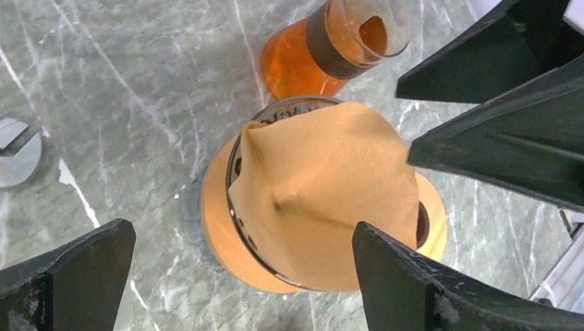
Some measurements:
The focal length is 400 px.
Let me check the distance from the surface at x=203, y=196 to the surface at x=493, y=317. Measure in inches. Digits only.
8.3
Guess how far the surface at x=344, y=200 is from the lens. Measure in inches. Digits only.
7.7
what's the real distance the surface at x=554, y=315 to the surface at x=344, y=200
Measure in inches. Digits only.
5.1
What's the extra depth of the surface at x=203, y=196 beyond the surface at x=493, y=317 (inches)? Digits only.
7.6
